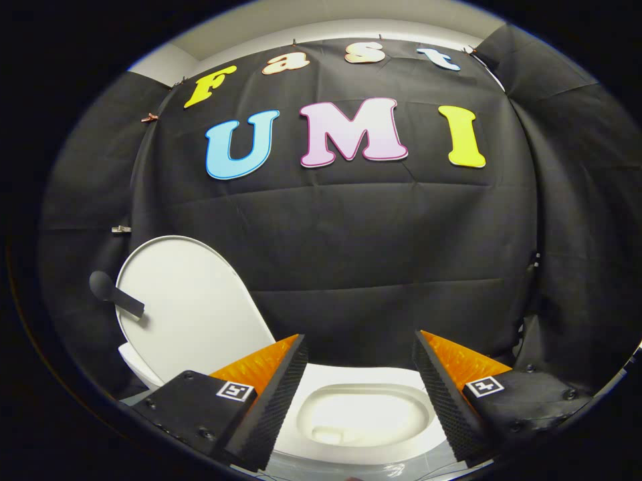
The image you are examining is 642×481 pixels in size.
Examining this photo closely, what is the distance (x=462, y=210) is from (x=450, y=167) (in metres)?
0.189

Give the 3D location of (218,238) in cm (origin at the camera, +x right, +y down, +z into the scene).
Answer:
(-41.3, -0.9, 79.0)

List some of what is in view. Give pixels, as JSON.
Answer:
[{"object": "white toilet", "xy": [361, 413]}, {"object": "toilet lid", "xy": [194, 313]}, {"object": "dark handle", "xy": [115, 294]}]

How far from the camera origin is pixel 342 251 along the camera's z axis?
736 millimetres

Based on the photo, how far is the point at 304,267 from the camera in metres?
0.759

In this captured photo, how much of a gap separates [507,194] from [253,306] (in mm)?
1010

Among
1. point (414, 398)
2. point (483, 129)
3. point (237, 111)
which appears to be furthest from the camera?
point (237, 111)

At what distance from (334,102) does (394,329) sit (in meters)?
1.060

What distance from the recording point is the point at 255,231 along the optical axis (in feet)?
2.521

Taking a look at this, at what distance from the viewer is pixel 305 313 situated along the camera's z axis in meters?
0.775

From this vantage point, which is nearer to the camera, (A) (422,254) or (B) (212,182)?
(A) (422,254)

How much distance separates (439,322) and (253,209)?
2.867 feet

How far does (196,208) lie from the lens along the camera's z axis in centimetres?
79.0

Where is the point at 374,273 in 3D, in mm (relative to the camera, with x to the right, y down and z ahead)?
(183, 133, 727)

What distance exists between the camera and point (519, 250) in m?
0.604

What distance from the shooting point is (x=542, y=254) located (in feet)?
1.784

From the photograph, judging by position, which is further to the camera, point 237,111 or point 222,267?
point 237,111

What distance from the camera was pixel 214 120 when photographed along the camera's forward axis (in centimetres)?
75.6
